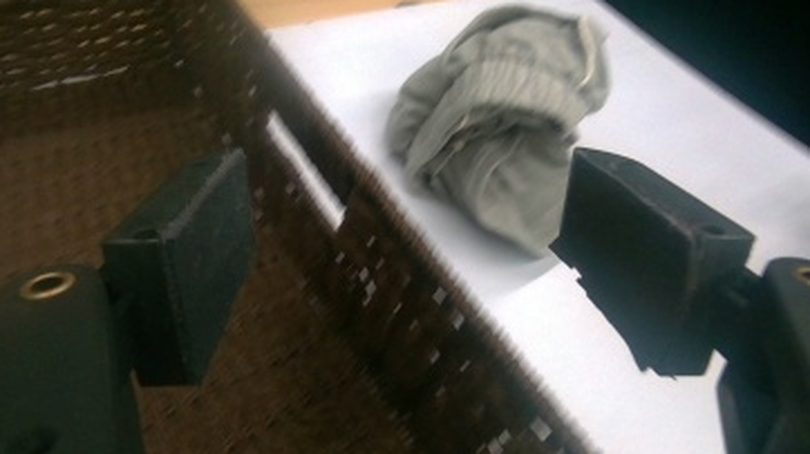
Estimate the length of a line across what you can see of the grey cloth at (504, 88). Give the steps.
Actual size ≈ 14.3 cm
Edges: (462, 206), (533, 8)
Size in pixels = √((533 - 462)² + (206 - 8)²) = 210 px
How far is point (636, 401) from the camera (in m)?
0.289
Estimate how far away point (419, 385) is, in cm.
21.0
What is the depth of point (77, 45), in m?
0.315
